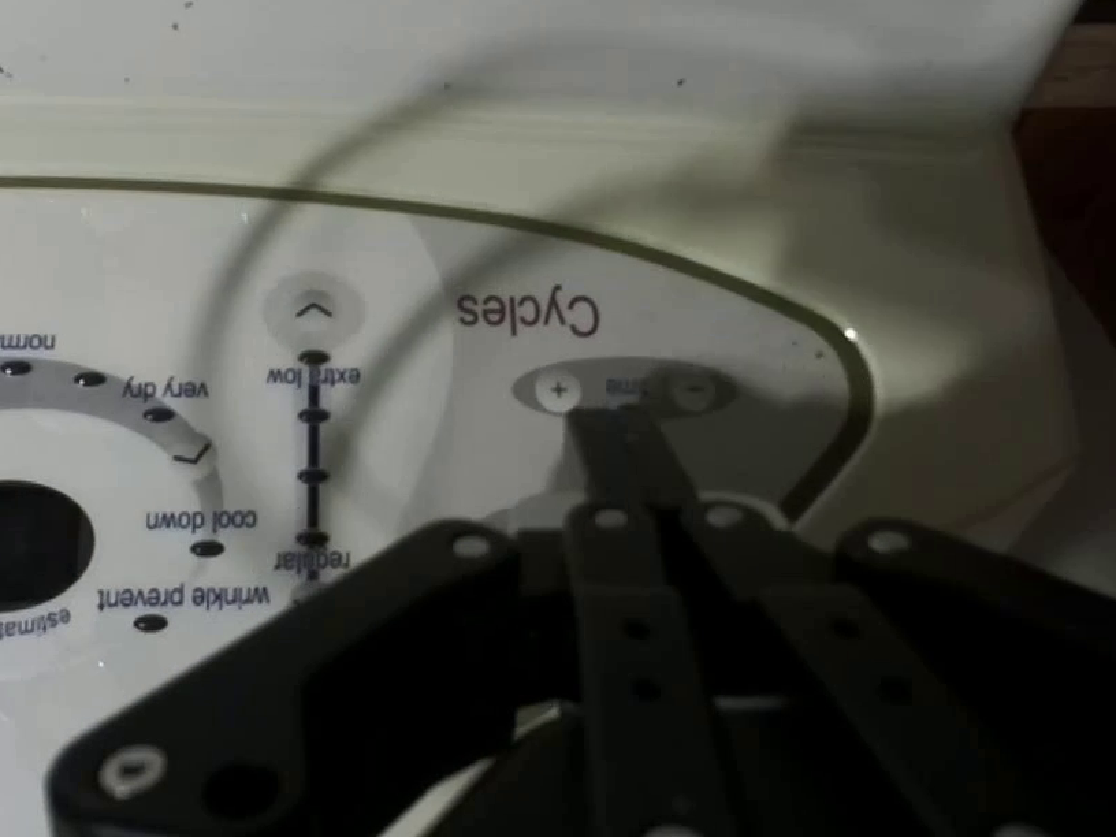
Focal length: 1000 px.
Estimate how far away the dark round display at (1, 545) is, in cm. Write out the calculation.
Actual size ≈ 2.5 cm
Edges: (1, 480), (1, 612)
Apparent size = 612 - 480 = 132 px
Depth = focal length × actual size / apparent size = 1000 × 2.5 / 132 = 18.9 cm
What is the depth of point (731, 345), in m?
0.219
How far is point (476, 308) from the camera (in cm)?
21.7
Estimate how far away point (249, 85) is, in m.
0.229
